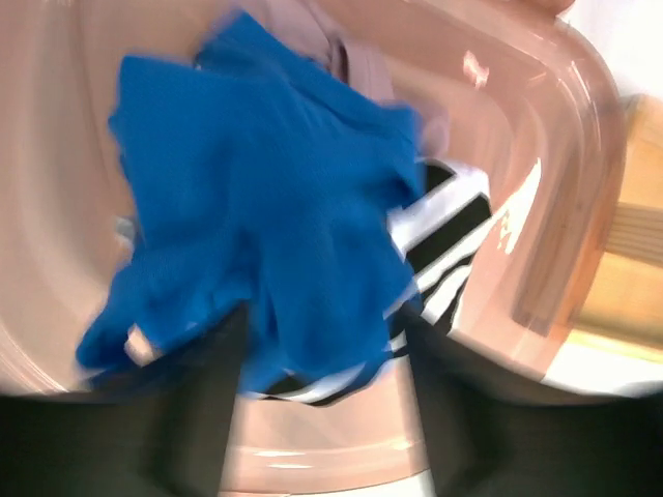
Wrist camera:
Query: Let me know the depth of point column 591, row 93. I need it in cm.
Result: 28 cm
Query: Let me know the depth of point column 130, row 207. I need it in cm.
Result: 30 cm
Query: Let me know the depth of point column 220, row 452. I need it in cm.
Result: 12 cm
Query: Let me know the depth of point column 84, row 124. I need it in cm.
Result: 27 cm
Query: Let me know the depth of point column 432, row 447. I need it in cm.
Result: 12 cm
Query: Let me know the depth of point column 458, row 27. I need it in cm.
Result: 27 cm
